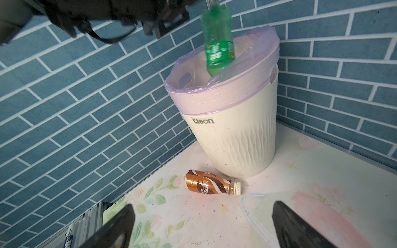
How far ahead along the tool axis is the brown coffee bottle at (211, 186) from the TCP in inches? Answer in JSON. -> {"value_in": 9}
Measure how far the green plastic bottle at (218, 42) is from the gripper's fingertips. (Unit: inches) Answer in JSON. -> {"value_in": 11}
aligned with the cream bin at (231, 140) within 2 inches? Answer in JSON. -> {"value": false}
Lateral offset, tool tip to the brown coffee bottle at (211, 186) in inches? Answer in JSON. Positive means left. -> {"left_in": -1}
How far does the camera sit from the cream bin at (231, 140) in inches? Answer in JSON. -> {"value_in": 12}
